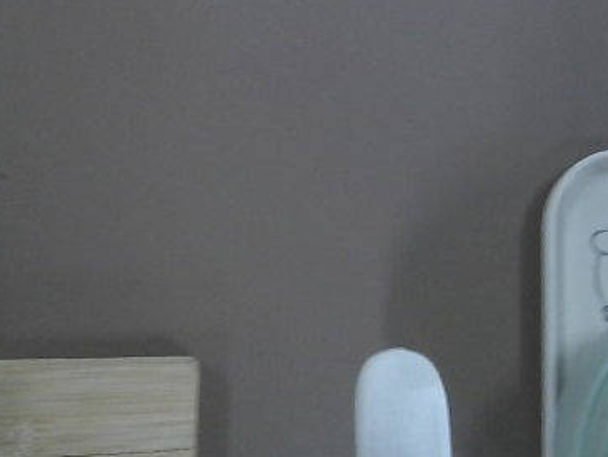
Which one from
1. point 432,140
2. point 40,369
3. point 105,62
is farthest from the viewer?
point 432,140

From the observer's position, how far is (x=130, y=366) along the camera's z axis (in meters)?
0.298

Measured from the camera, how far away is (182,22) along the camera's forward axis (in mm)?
319

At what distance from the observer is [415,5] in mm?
340

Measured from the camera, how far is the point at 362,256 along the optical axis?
0.333 metres

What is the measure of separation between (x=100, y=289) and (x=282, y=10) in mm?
137

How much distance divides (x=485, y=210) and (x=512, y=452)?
10.9cm

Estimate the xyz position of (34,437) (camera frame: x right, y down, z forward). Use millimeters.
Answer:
(-98, 76, 290)

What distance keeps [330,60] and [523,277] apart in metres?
0.130

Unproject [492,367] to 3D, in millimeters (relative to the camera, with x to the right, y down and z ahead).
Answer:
(84, 62, 343)

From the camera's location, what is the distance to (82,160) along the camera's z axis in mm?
310

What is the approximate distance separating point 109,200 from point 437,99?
5.78 inches

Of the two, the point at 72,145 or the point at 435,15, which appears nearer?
the point at 72,145

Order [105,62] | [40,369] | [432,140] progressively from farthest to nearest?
[432,140]
[105,62]
[40,369]

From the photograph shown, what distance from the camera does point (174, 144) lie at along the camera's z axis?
12.50 inches

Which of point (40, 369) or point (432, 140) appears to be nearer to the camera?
point (40, 369)

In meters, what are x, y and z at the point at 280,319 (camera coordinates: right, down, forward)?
(-0.010, 0.038, 0.324)

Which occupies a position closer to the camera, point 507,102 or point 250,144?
point 250,144

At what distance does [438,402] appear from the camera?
0.471 ft

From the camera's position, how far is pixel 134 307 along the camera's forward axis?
1.025 feet

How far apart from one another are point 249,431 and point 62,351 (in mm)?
81

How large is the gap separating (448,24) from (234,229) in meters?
0.133

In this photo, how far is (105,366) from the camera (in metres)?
0.296
